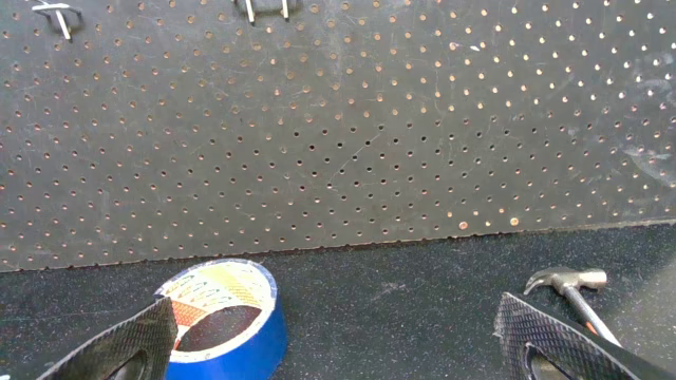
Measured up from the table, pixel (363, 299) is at 0 mm.
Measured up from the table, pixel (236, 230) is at 25 mm.
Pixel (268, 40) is 193 mm above the table.
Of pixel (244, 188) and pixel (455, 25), pixel (455, 25) is higher.
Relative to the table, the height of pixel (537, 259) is 0 mm.
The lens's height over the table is 231 mm.
